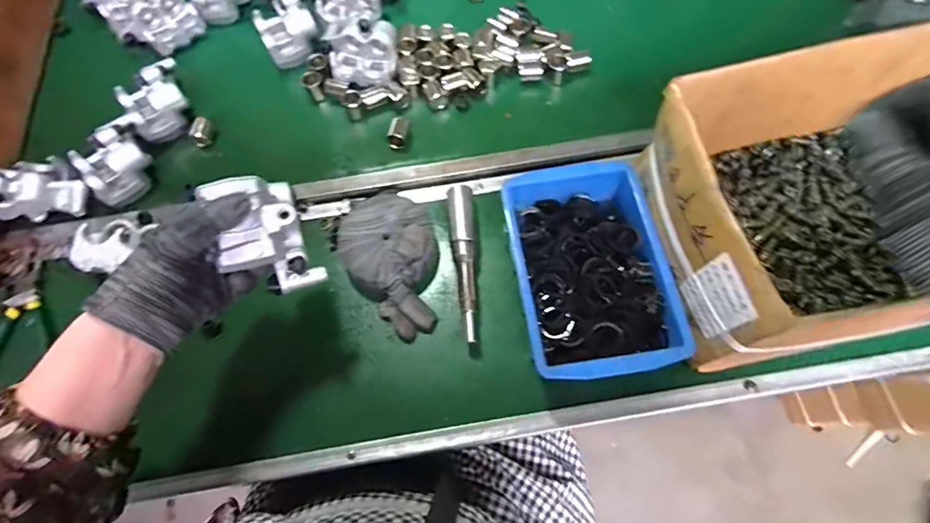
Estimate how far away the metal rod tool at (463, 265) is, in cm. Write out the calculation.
Edges: (458, 185), (474, 345)
True size across the line of sight ≈ 17.1 cm
Size in the image = √((474 - 458)² + (345 - 185)²) = 161 px
Focal length ≈ 440 px
Distance = focal length · true size / size in the image = 440 · 17.1 / 161 = 46.7 cm
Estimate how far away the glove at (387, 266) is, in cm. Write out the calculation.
Edges: (404, 197), (405, 343)
True size across the line of sight ≈ 15.4 cm
Size in the image = √((405 - 404)² + (343 - 197)²) = 146 px
Distance = focal length · true size / size in the image = 440 · 15.4 / 146 = 46.4 cm
